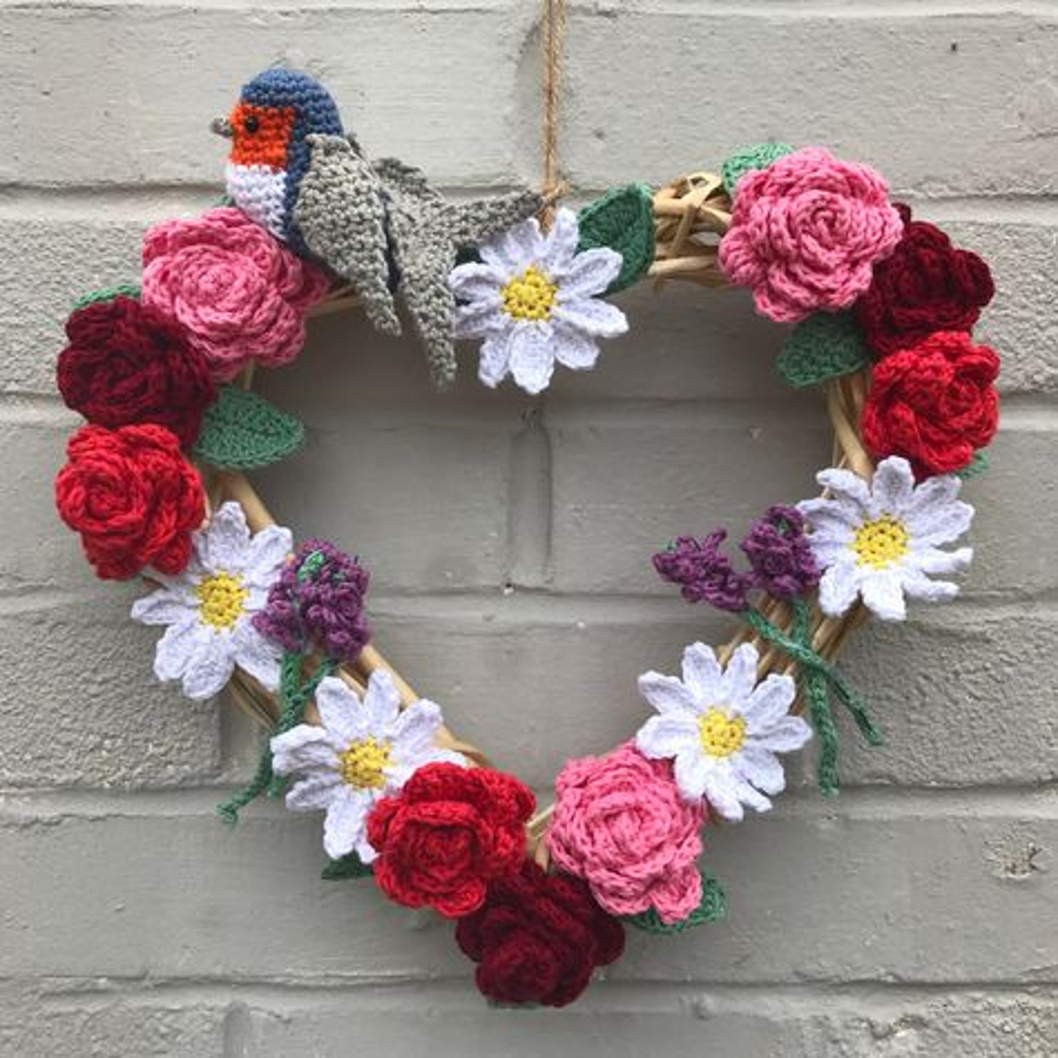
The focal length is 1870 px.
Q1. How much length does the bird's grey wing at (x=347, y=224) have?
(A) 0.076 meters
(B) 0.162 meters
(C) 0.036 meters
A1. A

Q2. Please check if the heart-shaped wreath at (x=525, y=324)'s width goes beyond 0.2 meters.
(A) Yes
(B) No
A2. A

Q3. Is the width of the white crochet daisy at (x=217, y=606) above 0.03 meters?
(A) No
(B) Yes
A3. B

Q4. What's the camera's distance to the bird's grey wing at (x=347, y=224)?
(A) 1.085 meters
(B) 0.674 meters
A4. B

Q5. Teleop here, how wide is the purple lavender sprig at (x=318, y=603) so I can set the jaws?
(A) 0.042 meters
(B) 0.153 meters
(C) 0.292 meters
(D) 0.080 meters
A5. A

